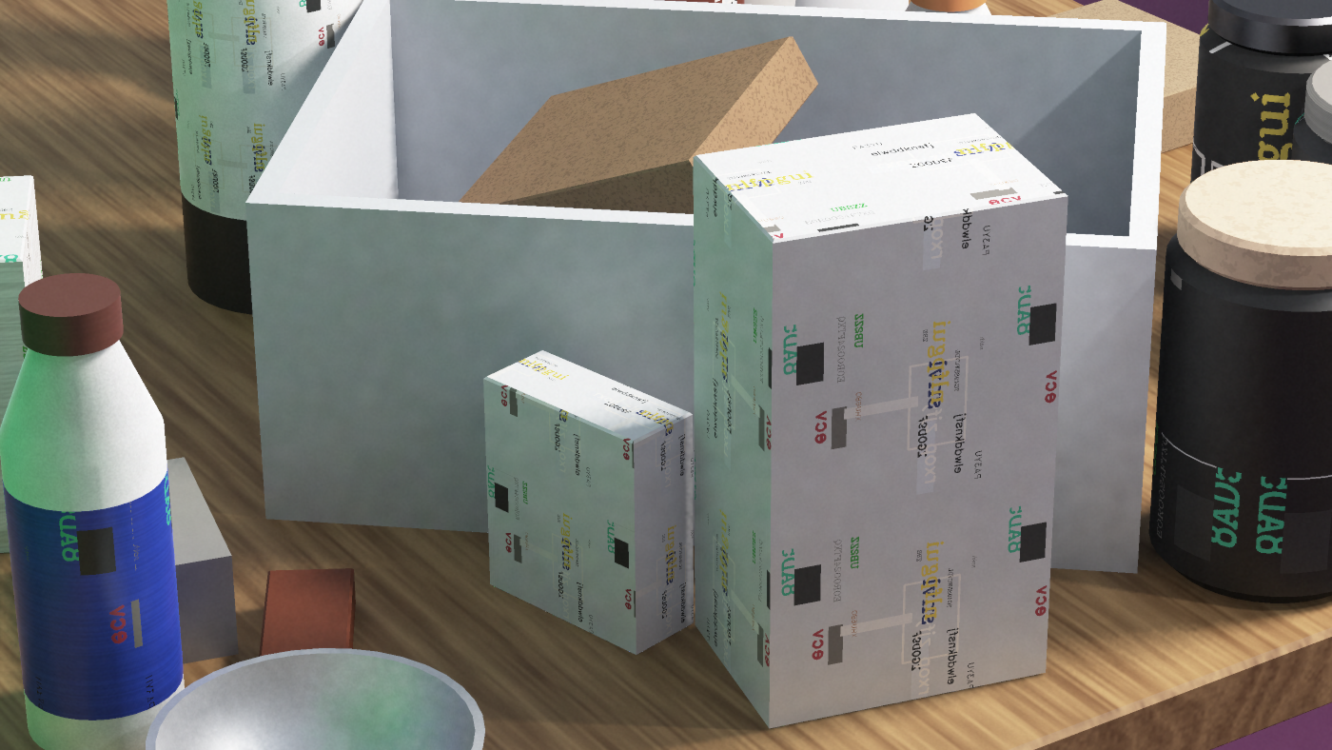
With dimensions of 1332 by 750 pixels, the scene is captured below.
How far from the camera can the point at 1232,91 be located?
1.383m

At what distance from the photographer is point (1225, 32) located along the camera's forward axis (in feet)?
4.530

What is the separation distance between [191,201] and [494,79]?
0.127m

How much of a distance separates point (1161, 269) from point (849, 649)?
0.355 meters

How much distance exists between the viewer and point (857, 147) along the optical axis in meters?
1.127

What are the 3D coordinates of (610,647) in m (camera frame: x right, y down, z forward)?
(-0.018, 0.089, 1.188)

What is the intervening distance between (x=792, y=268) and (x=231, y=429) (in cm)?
32.3

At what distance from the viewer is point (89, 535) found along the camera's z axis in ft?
3.588

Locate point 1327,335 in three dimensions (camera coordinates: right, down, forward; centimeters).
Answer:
(21.0, -1.3, 115.9)

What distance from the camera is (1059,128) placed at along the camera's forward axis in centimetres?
136.5

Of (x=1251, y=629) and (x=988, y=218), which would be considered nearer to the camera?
(x=988, y=218)

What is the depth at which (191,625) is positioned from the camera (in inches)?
46.28

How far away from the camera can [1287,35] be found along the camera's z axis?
1366 mm

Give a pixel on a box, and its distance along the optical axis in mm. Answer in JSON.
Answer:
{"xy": [590, 501], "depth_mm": 1171}

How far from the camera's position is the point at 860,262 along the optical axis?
1080mm

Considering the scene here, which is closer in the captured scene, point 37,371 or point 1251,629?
point 37,371

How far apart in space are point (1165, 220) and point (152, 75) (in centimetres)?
46.1
